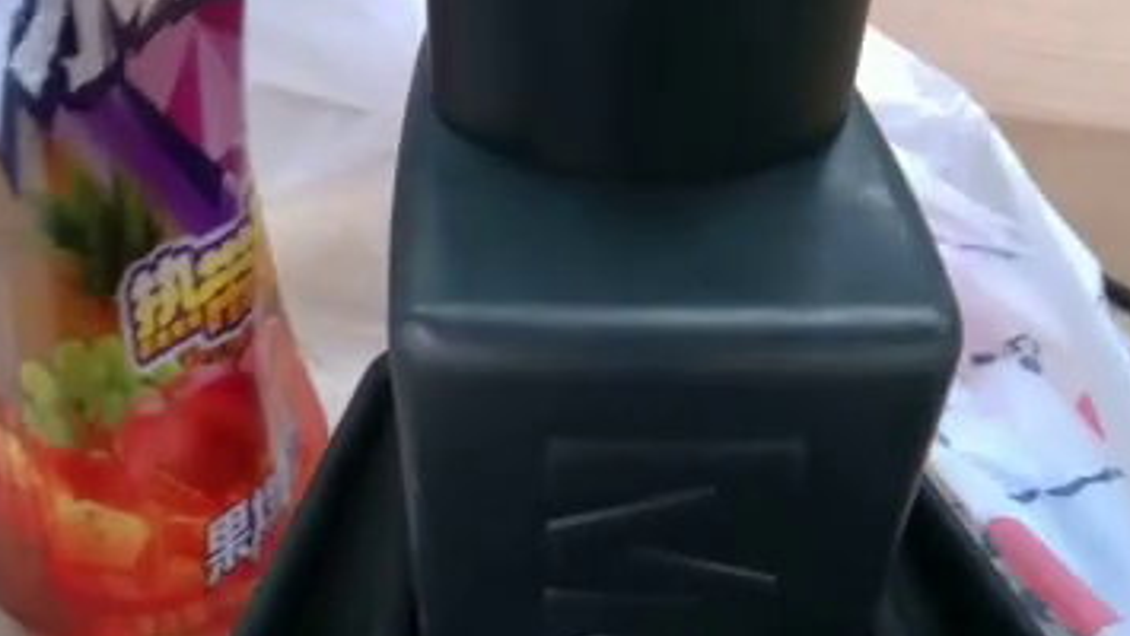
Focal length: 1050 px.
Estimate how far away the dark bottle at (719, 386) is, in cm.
6.3
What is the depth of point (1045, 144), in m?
0.38
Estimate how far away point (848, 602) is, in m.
0.07
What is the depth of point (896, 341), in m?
0.06
